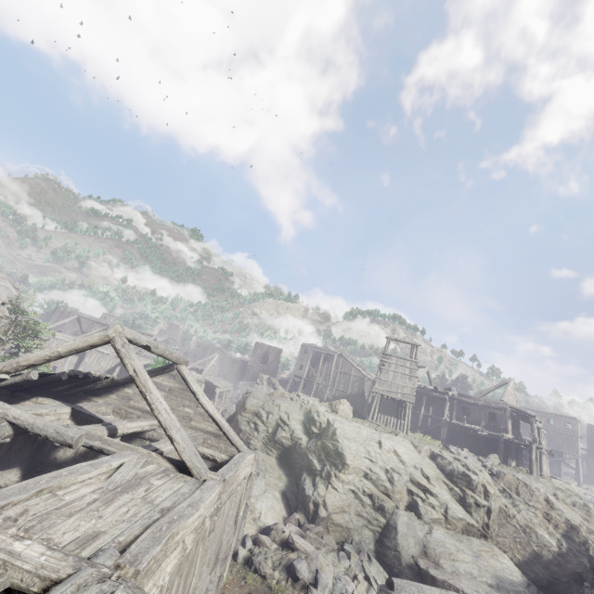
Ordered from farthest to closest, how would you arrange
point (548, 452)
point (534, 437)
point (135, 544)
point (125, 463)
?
point (548, 452)
point (534, 437)
point (125, 463)
point (135, 544)

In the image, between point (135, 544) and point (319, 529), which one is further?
point (319, 529)

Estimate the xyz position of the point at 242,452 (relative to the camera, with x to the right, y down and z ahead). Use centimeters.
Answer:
(-216, 619, 1182)

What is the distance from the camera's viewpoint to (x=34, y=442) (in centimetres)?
1270

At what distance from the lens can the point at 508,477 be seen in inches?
800

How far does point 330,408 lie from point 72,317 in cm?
3836

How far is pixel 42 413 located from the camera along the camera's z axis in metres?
9.58

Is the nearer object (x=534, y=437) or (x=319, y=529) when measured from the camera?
(x=319, y=529)

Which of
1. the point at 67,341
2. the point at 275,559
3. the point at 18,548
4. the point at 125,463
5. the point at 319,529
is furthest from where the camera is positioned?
the point at 67,341

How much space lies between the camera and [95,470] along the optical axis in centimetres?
661

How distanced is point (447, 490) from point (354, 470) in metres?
6.54

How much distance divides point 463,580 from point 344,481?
648 cm

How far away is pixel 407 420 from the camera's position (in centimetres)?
2647

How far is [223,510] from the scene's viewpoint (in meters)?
8.95

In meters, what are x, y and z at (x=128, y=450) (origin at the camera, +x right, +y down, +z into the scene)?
(-4.73, 4.31, 8.34)

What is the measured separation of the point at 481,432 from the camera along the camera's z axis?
88.8ft

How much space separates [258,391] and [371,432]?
955cm

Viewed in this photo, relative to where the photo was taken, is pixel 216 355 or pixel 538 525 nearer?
pixel 538 525

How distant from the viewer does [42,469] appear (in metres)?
12.7

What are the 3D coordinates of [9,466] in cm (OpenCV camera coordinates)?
(-1149, 678, 1188)

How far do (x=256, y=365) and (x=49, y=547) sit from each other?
59.6 metres

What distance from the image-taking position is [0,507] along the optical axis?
4.53 metres

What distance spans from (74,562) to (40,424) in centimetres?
649
